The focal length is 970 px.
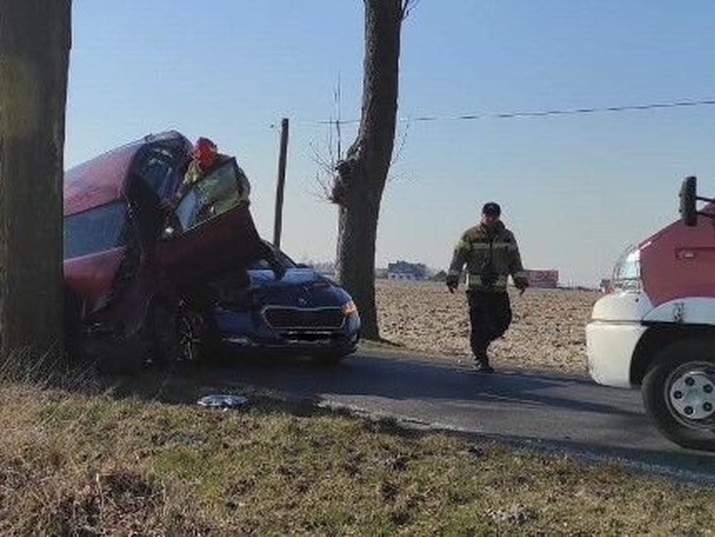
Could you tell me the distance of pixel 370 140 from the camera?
15554mm

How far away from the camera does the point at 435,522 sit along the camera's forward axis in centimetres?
462

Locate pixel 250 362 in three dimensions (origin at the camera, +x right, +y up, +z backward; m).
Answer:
(-1.21, -1.07, -10.95)

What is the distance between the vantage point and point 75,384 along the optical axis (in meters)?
8.01

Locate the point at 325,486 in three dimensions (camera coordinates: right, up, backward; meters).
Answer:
(-0.17, -1.17, -5.21)

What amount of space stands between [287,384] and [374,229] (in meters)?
6.88

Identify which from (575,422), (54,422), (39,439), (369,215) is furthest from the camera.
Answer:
(369,215)

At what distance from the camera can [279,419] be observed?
22.9 feet

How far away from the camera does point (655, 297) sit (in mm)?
6812

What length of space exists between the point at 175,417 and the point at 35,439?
5.01 feet

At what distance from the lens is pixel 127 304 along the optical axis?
915 centimetres

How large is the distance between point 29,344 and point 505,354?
10.7m

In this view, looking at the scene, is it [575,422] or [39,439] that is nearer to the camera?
[39,439]

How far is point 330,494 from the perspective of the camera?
506 cm

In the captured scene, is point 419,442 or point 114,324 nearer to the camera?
point 419,442

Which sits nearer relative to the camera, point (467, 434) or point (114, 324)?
point (467, 434)

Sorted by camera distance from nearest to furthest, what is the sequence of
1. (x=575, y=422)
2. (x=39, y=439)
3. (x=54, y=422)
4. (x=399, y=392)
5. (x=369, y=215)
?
1. (x=39, y=439)
2. (x=54, y=422)
3. (x=575, y=422)
4. (x=399, y=392)
5. (x=369, y=215)

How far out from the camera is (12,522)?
15.6 ft

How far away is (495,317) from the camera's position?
10.9 metres

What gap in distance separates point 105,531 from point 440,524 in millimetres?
1601

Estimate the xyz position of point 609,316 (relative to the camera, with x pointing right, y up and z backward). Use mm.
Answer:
(1840, -348, -7152)

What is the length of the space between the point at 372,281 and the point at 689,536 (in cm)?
1181

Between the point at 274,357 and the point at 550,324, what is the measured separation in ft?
71.1
